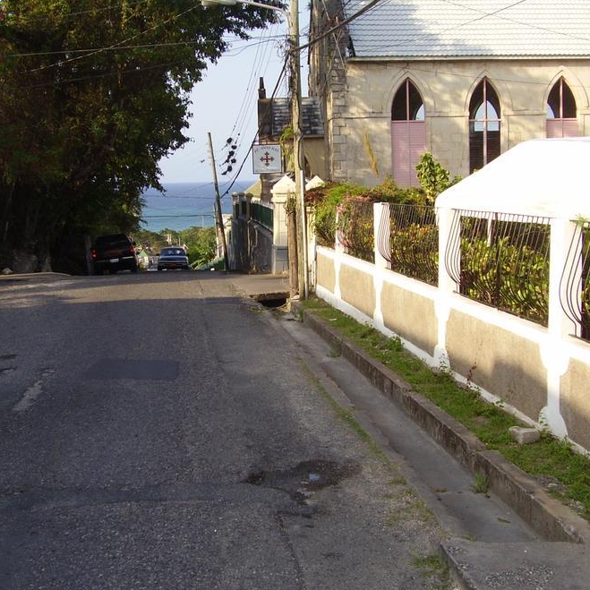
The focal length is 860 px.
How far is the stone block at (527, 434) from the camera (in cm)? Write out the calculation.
Edges: (508, 431), (541, 434)
Actual size ≈ 24.7 cm
Size in the image = √((541 − 508)² + (434 − 431)²) = 33 px
Depth = focal length × actual size / size in the image = 860 × 24.7 / 33 = 643.7 cm
